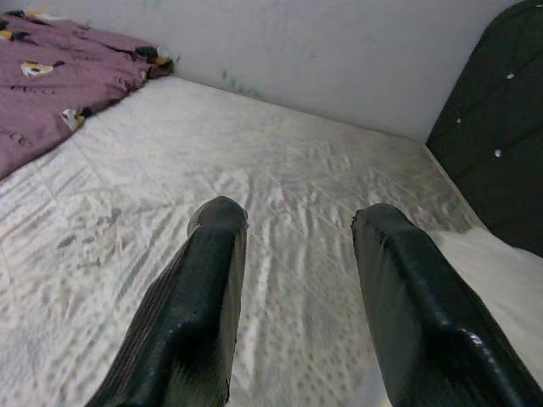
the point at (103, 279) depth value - 50.7 centimetres
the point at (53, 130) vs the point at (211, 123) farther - the point at (211, 123)
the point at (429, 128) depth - 132.7 centimetres
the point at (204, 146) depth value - 91.7 centimetres
